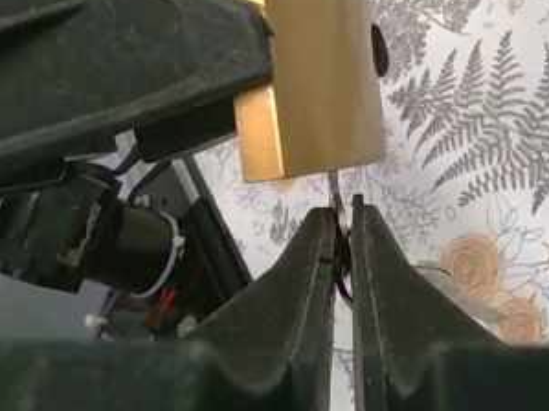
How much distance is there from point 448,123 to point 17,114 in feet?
1.008

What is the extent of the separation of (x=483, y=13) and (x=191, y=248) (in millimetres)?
270

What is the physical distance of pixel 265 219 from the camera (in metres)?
0.500

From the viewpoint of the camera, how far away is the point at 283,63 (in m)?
0.123

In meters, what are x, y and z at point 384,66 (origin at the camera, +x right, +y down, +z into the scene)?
(0.028, -0.035, 0.177)

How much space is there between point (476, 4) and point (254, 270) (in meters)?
0.360

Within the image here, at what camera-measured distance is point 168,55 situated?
12.2 centimetres

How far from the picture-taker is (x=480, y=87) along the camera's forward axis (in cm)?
39.4

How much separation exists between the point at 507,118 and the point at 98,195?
0.264 m

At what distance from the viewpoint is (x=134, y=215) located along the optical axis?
1.732 ft

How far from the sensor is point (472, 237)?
36.4 cm

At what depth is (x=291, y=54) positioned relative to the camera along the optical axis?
125 mm

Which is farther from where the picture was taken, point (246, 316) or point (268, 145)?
point (268, 145)

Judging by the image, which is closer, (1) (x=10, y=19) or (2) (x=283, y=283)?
(2) (x=283, y=283)

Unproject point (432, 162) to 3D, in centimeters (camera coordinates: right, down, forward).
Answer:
(9.0, -2.4, 40.3)

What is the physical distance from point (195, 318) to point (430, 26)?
1.275 ft

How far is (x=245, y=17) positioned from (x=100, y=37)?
0.090 feet

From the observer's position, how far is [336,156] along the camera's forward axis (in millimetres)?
139

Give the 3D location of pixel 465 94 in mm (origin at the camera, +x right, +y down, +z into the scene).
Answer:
(109, -63, 401)

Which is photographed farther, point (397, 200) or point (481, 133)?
point (397, 200)

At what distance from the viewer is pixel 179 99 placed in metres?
0.122

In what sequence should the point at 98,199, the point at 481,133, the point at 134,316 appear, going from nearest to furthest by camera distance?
the point at 481,133 → the point at 98,199 → the point at 134,316

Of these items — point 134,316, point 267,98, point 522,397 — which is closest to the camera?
point 522,397
